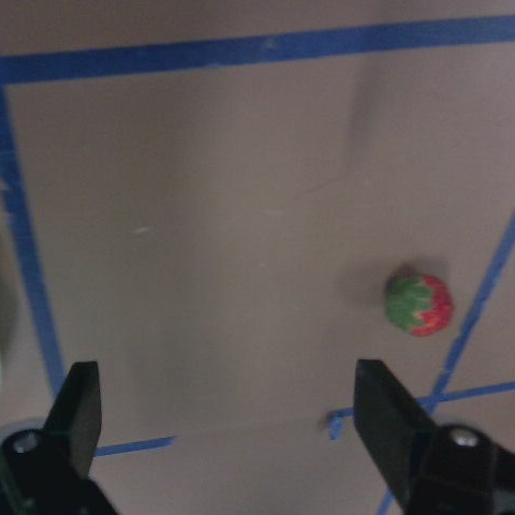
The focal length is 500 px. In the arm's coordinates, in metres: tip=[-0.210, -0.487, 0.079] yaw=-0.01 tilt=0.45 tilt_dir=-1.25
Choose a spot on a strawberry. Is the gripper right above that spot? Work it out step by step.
Strawberry: pixel (420, 306)
Spot straight below the gripper: (189, 236)
Error right in the picture ≈ 0.108 m
Error up in the picture ≈ -0.041 m
Picture right, in the arm's axes = (cos(yaw), sin(yaw)) = (cos(-0.01), sin(-0.01)) = (1.000, -0.010)
Picture up, in the arm's axes = (-sin(yaw), cos(yaw)) = (0.010, 1.000)
Move = error right * picture right + error up * picture up = 0.108 * (1.000, -0.010) + (-0.041) * (0.010, 1.000) = (0.108, -0.042) m
Target = tip + move = (-0.210, -0.487) + (0.108, -0.042) = (-0.102, -0.529) m
Length of the move = sqrt(0.108^2 + (-0.042)^2) = 0.116 m
Lined up (within 0.02 m)? 0.116 >= 0.02, so no
